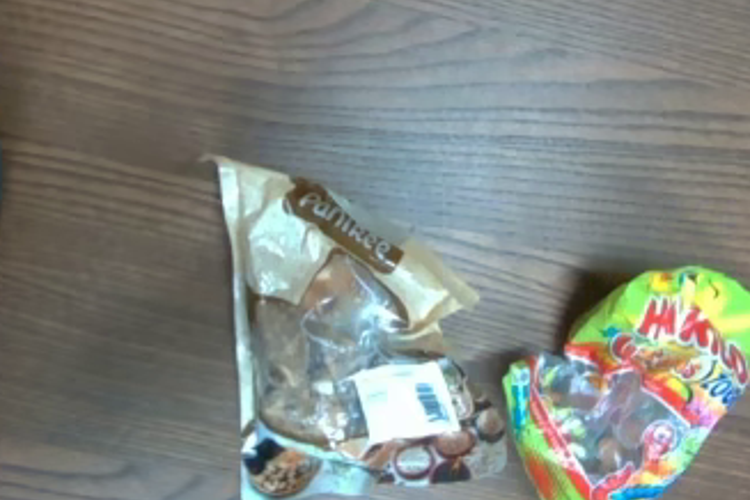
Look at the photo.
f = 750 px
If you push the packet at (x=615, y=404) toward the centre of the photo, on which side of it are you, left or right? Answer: right
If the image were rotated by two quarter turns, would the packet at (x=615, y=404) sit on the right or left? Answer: left
